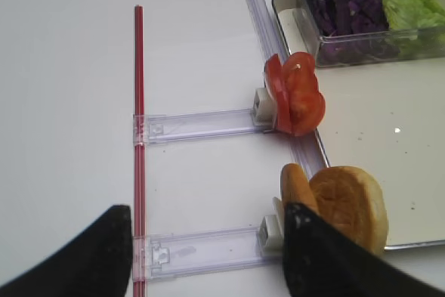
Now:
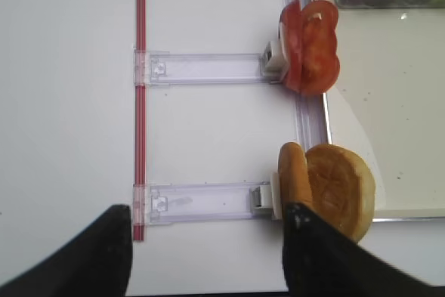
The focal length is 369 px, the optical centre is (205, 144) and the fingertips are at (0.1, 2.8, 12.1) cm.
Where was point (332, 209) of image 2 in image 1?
[345, 228]
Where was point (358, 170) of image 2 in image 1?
[360, 178]
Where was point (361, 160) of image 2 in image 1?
[361, 170]
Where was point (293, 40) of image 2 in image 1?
[276, 83]
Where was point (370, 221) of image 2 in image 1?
[386, 228]
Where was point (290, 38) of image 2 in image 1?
[273, 81]
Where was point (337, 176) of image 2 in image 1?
[341, 192]
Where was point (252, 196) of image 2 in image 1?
[260, 237]
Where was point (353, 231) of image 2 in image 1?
[370, 244]
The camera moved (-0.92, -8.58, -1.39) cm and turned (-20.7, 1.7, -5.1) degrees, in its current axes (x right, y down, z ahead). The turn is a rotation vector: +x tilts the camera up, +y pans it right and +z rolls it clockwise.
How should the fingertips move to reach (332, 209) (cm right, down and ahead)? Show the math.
In image 1: (345, 228)
Lens distortion: small
With the camera's turn undone = (345, 228) rotated by (20.7, -1.7, 5.1) degrees = (328, 104)
Shift in y = 104 − 209 = -105 px
Pixels from centre = 104 − 144 = -40 px
Depth = (focal length × move down − pixels from centre × move ahead) / shift = (369 × (-8.58) − (-40) × (-1.39)) / (-105) = (-3166.02 − 55.6) / (-105) = -3221.62 / (-105) = 30.7 cm
Right of the camera = (x − centre x) × depth / focal length = (332 − 205) × 30.7 / 369 = 10.6 cm
Down from the camera = (y − centre y) × depth / focal length = (209 − 144) × 30.7 / 369 = 5.4 cm
From the fingertips = (right, down, depth) − fingertips = (10.6, 5.4, 30.7) − (0.1, 2.8, 12.1) = (10.5, 2.6, 18.6) cm
Is that point where the fingertips would close? no
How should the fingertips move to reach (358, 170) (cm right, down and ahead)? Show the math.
In image 1: (360, 178)
Lens distortion: small
With the camera's turn undone = (360, 178) rotated by (20.7, -1.7, 5.1) degrees = (353, 56)
Shift in y = 56 − 170 = -114 px
Pixels from centre = 56 − 144 = -88 px
Depth = (focal length × move down − pixels from centre × move ahead) / shift = (369 × (-8.58) − (-88) × (-1.39)) / (-114) = (-3166.02 − 122.32) / (-114) = -3288.34 / (-114) = 28.8 cm
Right of the camera = (x − centre x) × depth / focal length = (358 − 205) × 28.8 / 369 = 11.9 cm
Down from the camera = (y − centre y) × depth / focal length = (170 − 144) × 28.8 / 369 = 2.0 cm
From the fingertips = (right, down, depth) − fingertips = (11.9, 2.0, 28.8) − (0.1, 2.8, 12.1) = (11.8, -0.8, 16.7) cm
Is that point where the fingertips would close? no
